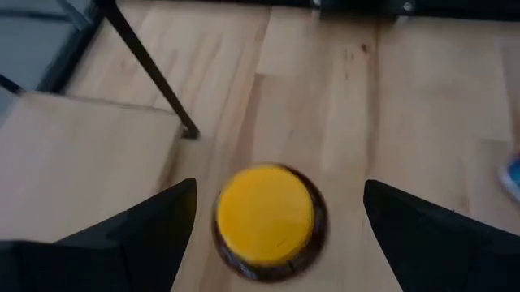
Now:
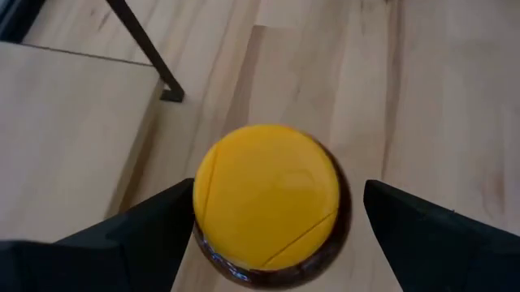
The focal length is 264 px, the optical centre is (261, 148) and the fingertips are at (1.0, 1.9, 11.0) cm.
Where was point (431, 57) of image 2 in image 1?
[403, 99]
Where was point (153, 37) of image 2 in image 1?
[173, 86]
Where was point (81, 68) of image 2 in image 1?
[114, 116]
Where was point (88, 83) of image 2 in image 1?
[123, 128]
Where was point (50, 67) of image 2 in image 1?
[92, 116]
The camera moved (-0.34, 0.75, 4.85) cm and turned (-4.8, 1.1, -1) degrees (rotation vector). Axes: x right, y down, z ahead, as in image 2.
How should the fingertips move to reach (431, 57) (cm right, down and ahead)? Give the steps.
Same point in image 1: (403, 99)
Lens distortion: small
Without the rotation = (403, 99) rotated by (4.8, -1.1, 1) degrees = (400, 79)
Parallax in x = 400 - 431 = -31 px
Pixels from centre = 400 - 261 = 139 px
Depth = (focal length * move right - pixels from centre * move ahead) / parallax = (264 * (-0.34) - 139 * 4.85) / (-31) = (-89.76 - 674.15) / (-31) = -763.91 / (-31) = 24.6 cm
Right of the camera ≈ 16.1 cm
Down from the camera ≈ -8.6 cm
Offset = (right, down, depth) - fingertips = (16.1, -8.6, 24.6) - (1.0, 1.9, 11.0) = (15.1, -10.5, 13.6) cm
Is that point where the fingertips would close? no
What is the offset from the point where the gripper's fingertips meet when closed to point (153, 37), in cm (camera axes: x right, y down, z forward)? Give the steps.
Same point in image 1: (173, 86)
Lens distortion: small
Without the rotation = (173, 86) rotated by (4.8, -1.1, 1) degrees = (166, 60)
Parallax in y = 60 - 37 = 23 px
Pixels from centre = 60 - 148 = -88 px
Depth = (focal length * move down - pixels from centre * move ahead) / parallax = (264 * 0.75 - (-88) * 4.85) / 23 = (198 - (-426.8)) / 23 = 624.8 / 23 = 27.2 cm
Right of the camera ≈ -11.3 cm
Down from the camera ≈ -11.5 cm
Offset = (right, down, depth) - fingertips = (-11.3, -11.5, 27.2) - (1.0, 1.9, 11.0) = (-12.3, -13.4, 16.2) cm
Is that point where the fingertips would close? no
